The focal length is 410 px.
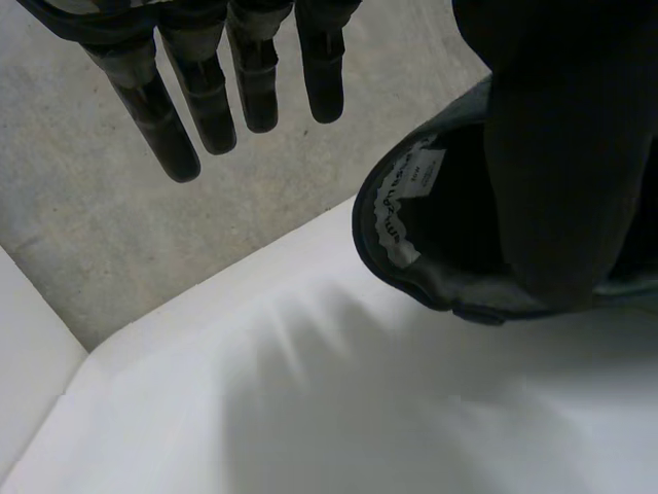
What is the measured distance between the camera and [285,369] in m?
0.22

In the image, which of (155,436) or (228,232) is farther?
(228,232)

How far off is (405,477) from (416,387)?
40 mm

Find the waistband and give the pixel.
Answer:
[432, 279]

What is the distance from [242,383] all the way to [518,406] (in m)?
0.15

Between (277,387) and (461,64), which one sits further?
(461,64)

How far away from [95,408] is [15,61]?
14.11 inches

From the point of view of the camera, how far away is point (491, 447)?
124mm

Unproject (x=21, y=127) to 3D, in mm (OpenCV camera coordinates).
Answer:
(-325, -130, 421)

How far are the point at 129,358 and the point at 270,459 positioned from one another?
0.26 meters

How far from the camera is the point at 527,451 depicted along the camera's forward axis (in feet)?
0.39

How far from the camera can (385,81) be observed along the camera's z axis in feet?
1.69

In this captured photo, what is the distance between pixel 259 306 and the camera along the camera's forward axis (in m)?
0.33

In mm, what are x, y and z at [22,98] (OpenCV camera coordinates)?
(-320, -158, 416)

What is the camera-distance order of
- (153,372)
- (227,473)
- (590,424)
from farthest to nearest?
1. (153,372)
2. (227,473)
3. (590,424)

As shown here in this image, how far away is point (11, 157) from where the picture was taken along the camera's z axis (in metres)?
0.42

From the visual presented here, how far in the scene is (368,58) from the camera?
504 mm

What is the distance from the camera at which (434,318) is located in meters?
0.20
